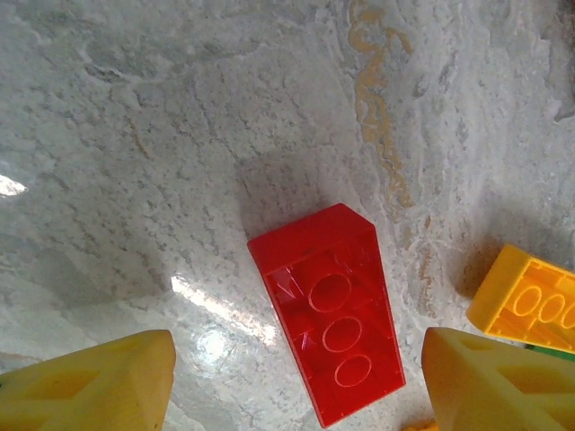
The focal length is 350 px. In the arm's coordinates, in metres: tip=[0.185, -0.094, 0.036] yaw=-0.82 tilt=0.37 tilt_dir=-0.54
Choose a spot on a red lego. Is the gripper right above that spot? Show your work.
Red lego: pixel (327, 310)
Where the gripper would land: (290, 336)
Offset right in the picture ≈ 0.010 m
Offset up in the picture ≈ 0.007 m
Picture right, in the arm's axes = (cos(yaw), sin(yaw)) = (cos(-0.82), sin(-0.82)) = (0.682, -0.731)
Picture up, in the arm's axes = (-sin(yaw), cos(yaw)) = (0.731, 0.682)
Move = offset right × picture right + offset up × picture up = 0.010 × (0.682, -0.731) + 0.007 × (0.731, 0.682) = (0.012, -0.003) m
Target = tip + move = (0.185, -0.094) + (0.012, -0.003) = (0.197, -0.097) m
Distance to move = √(0.012² + (-0.003)²) = 0.012 m
Lined up (within 0.02 m)? 0.012 < 0.02, so yes
